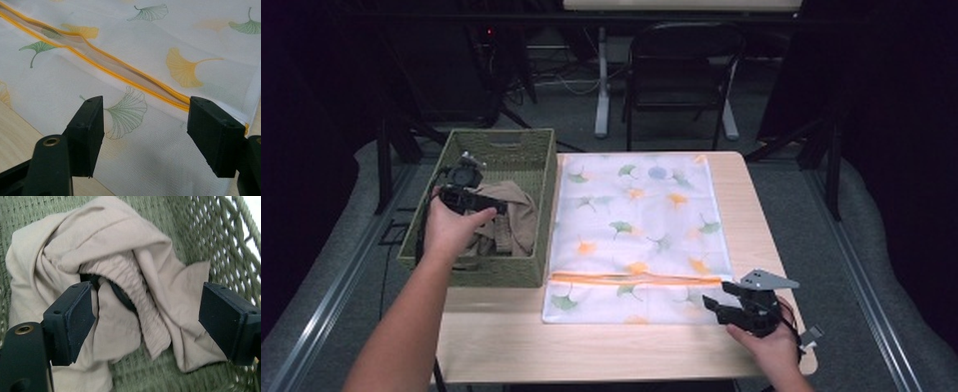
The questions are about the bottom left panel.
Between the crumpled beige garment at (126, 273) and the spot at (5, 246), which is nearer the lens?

the crumpled beige garment at (126, 273)

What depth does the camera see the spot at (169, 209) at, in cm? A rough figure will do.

27 cm

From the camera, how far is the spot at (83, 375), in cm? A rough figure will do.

20 cm

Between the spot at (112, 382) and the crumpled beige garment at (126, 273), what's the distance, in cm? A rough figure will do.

13 cm

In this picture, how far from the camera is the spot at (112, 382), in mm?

214 mm

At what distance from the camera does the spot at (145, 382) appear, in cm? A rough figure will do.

21 cm

